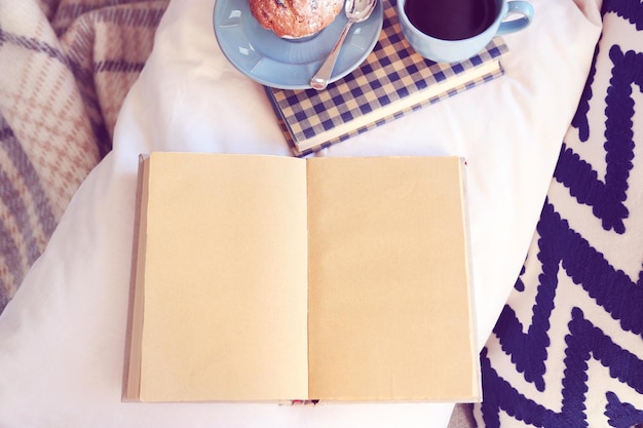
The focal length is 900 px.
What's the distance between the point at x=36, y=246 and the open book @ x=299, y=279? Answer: 36.2 cm
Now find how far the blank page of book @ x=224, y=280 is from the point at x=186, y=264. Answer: 3.3 cm
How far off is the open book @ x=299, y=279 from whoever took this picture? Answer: 72.6 cm
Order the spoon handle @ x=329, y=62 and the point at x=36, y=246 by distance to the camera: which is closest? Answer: the spoon handle @ x=329, y=62
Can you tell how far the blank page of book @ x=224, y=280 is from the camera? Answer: 71.7 cm
